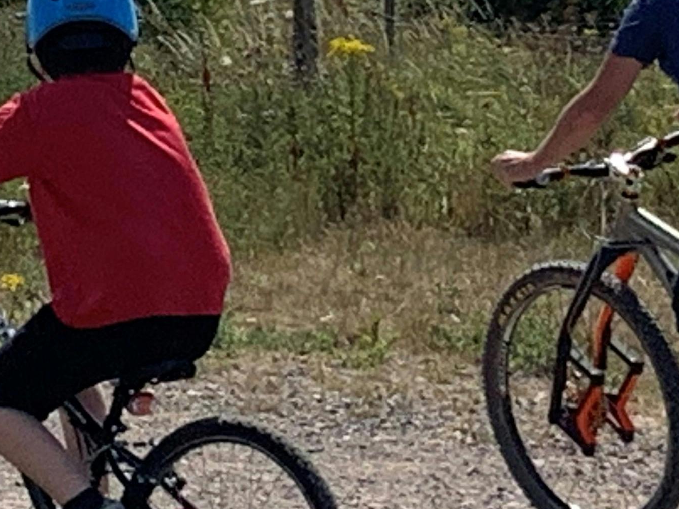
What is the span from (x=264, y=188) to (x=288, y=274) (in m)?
1.40

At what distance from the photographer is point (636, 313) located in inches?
282

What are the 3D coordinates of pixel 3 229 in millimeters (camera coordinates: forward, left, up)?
(12604, 1754, 129)

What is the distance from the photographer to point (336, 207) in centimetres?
1385

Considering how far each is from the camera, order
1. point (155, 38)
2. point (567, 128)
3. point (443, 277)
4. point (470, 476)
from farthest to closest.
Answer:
point (155, 38) > point (443, 277) > point (470, 476) > point (567, 128)

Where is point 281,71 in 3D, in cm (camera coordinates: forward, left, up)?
(1502, 36, 115)

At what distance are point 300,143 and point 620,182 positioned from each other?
695cm

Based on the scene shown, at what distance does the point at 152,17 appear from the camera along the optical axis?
56.7ft

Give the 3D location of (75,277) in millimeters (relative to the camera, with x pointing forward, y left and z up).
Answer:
(5381, 589, -50)

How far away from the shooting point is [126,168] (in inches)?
211

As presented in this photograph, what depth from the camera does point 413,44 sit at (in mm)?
15805

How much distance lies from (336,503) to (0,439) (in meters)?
1.05

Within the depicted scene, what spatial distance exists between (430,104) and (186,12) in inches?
204

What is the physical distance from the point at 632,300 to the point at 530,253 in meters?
5.70

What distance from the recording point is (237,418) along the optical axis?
18.1ft

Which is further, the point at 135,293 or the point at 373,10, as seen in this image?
the point at 373,10

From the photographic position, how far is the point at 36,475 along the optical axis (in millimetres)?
5503

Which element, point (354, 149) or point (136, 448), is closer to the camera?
point (136, 448)

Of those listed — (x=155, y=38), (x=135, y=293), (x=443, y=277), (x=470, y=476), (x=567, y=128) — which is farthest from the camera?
(x=155, y=38)

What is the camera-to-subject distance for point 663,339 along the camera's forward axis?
23.2 feet

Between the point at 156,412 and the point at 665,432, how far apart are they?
2780mm

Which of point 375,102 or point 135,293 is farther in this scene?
point 375,102

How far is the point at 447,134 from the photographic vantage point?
14.3 metres
